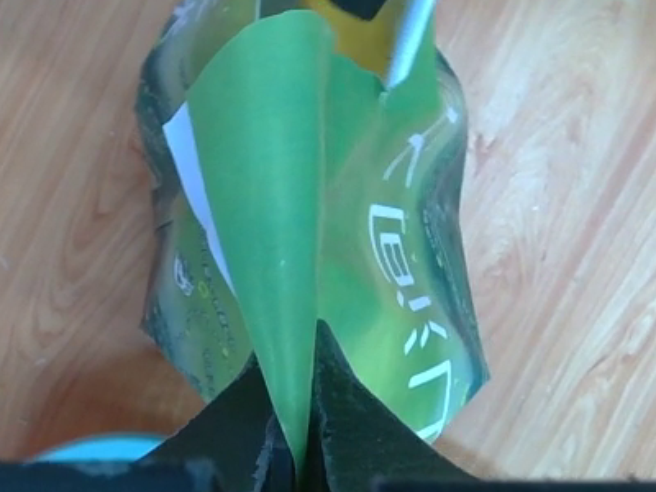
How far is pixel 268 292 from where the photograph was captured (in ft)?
0.322

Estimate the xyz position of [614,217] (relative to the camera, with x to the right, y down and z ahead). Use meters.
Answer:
(0.161, -0.016, 0.404)

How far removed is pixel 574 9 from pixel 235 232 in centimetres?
35.9

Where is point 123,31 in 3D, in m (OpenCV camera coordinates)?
(-0.110, -0.115, 0.377)

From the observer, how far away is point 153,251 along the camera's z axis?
38.4 centimetres

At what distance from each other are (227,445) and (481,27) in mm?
357

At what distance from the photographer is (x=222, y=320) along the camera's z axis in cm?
18.8

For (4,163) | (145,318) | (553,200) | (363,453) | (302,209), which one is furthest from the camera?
(553,200)

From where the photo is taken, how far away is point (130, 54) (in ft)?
1.240

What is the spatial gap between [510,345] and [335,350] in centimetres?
30.1

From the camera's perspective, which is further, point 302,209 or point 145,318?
point 145,318

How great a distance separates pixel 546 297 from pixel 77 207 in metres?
0.264

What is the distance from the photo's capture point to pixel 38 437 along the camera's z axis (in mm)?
383

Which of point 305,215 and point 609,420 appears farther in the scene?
point 609,420

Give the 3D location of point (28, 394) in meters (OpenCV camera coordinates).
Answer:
(-0.164, 0.081, 0.382)

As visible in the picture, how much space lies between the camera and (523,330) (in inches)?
15.87

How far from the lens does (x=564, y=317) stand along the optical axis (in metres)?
0.405

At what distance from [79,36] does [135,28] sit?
3.0 centimetres

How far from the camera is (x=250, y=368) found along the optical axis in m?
0.110

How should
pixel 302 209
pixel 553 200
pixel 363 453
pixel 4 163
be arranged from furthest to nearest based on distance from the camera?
1. pixel 553 200
2. pixel 4 163
3. pixel 302 209
4. pixel 363 453

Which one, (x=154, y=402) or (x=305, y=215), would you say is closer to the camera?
(x=305, y=215)

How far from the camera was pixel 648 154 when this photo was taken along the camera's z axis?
0.405 m

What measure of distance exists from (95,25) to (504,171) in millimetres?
236
